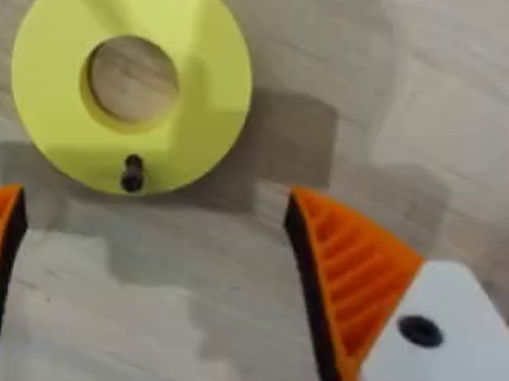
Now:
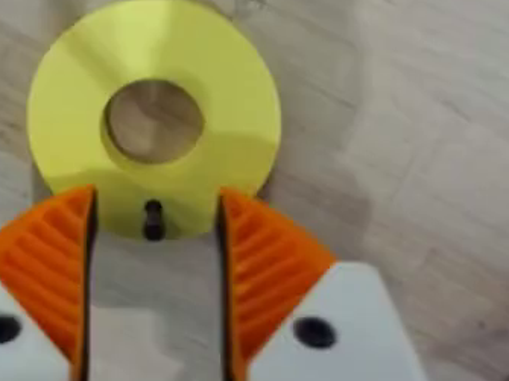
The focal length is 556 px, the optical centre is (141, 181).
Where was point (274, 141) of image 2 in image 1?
[246, 94]
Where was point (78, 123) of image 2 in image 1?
[59, 81]
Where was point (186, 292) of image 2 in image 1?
[172, 248]
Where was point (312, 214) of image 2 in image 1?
[291, 169]
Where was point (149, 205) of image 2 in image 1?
[129, 159]
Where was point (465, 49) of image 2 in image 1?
out of view
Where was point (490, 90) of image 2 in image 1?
[462, 40]
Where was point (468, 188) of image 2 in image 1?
[445, 140]
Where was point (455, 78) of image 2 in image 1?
[426, 28]
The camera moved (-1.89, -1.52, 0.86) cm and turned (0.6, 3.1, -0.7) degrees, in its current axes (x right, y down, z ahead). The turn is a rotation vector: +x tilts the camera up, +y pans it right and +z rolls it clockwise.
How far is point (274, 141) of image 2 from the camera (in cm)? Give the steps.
In image 1: (246, 94)
Lens distortion: small
With the camera's turn undone = (246, 94) rotated by (-0.6, -3.1, 0.7) degrees = (216, 102)
Shift in x = 216 - 274 = -58 px
Pixels from centre = 216 - 141 = 75 px
Depth = (focal length * move right - pixels from centre * move ahead) / shift = (556 * (-1.89) - 75 * 0.86) / (-58) = (-1050.84 - 64.5) / (-58) = -1115.34 / (-58) = 19.2 cm
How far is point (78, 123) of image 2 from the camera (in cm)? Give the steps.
In image 1: (59, 81)
Lens distortion: small
With the camera's turn undone = (59, 81) rotated by (-0.6, -3.1, 0.7) degrees = (29, 85)
Shift in x = 29 - 78 = -49 px
Pixels from centre = 29 - 141 = -112 px
Depth = (focal length * move right - pixels from centre * move ahead) / shift = (556 * (-1.89) - (-112) * 0.86) / (-49) = (-1050.84 - (-96.32)) / (-49) = -954.52 / (-49) = 19.5 cm
